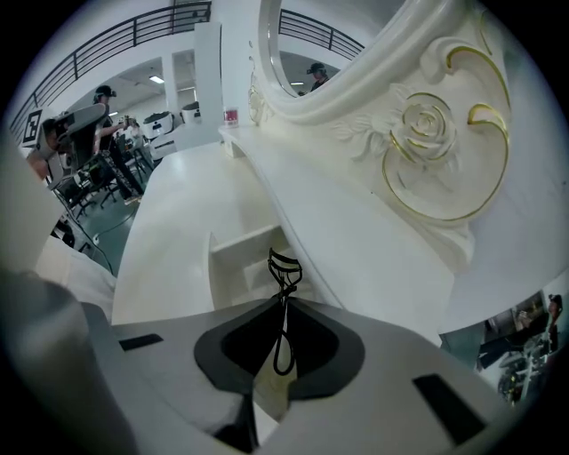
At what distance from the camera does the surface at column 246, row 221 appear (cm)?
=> 22.8 cm
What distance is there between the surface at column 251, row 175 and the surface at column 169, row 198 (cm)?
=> 21.4 cm
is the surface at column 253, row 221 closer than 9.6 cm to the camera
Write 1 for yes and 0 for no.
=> 0
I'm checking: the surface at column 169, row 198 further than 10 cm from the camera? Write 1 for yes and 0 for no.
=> 1
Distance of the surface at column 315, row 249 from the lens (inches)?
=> 4.0 in
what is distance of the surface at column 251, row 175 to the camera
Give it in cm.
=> 33.3 cm
